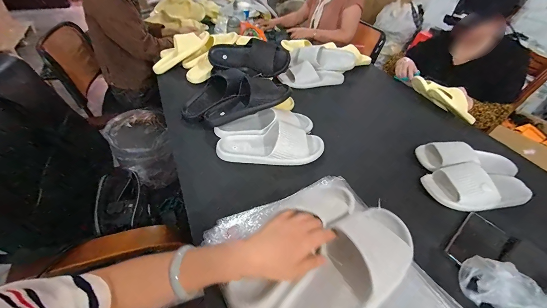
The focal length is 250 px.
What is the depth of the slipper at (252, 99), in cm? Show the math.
Edges: (202, 117), (289, 87)
True span across the line of sight ≈ 26.5 cm
Span in the image = √((289 − 202)² + (117 − 87)²) = 92 px
Distance = focal length × true span ÷ span in the image = 250 × 26.5 ÷ 92 = 72.0 cm
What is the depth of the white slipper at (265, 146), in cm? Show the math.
Edges: (216, 142), (324, 149)
True span across the line of sight ≈ 28.0 cm
Span in the image = √((324 − 216)² + (149 − 142)²) = 108 px
Distance = focal length × true span ÷ span in the image = 250 × 28.0 ÷ 108 = 64.8 cm
